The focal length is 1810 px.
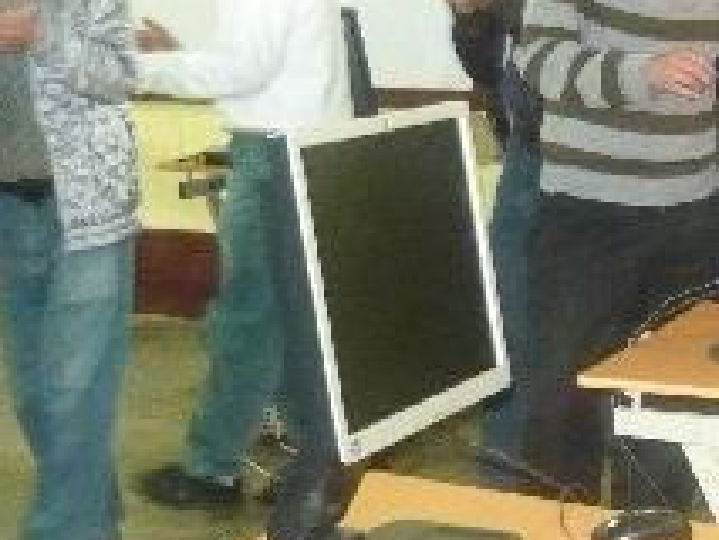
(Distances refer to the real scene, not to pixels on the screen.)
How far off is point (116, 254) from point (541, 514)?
1894 mm

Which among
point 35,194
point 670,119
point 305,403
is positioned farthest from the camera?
point 35,194

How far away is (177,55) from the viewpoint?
3.97 metres

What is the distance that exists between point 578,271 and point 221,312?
1.34 metres

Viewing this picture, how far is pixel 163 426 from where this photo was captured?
17.3ft

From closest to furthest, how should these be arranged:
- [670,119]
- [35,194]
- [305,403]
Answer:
[305,403] < [670,119] < [35,194]

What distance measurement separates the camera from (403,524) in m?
2.05

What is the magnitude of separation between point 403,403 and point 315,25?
2.28m

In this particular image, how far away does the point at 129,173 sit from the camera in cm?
384

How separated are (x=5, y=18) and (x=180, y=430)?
1.91 metres

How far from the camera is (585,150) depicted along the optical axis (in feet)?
10.7

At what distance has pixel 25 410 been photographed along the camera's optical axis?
3974 mm

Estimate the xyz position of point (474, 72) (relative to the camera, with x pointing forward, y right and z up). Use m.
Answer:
(4.49, 0.28, 0.49)

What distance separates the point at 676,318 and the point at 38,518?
1566 mm

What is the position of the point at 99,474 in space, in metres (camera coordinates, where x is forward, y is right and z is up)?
(3.97, -0.55, -0.44)

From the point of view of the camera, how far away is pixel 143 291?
6.75 meters

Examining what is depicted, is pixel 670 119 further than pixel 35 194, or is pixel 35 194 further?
pixel 35 194

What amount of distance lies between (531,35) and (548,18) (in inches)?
1.7

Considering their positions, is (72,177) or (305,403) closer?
(305,403)

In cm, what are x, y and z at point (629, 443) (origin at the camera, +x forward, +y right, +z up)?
(324, 49, -32)

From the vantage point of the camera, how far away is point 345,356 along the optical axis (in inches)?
74.9

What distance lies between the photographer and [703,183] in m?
3.27
